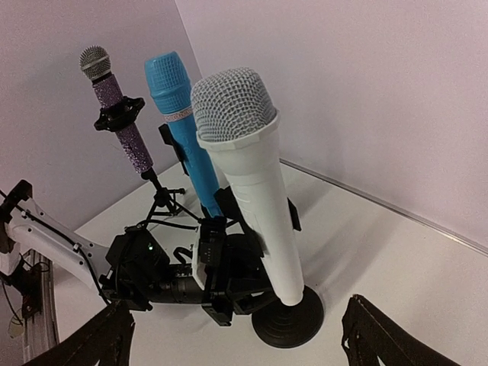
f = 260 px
To line the purple microphone seen at (117,116) up with the gripper, the robot's other arm would have to move it in this image to the right.
toward the purple microphone seen at (117,116), the camera-relative depth direction for the white microphone seen at (236,114): farther
Side of the blue microphone seen at (168,80) the gripper is on (as seen in the image): right
For the purple microphone seen at (117,116) to get to the white microphone seen at (236,114), it must be dragged across the image to the right.
Pushing the purple microphone seen at (117,116) to the blue microphone seen at (168,80) moves it, in depth from the camera, closer
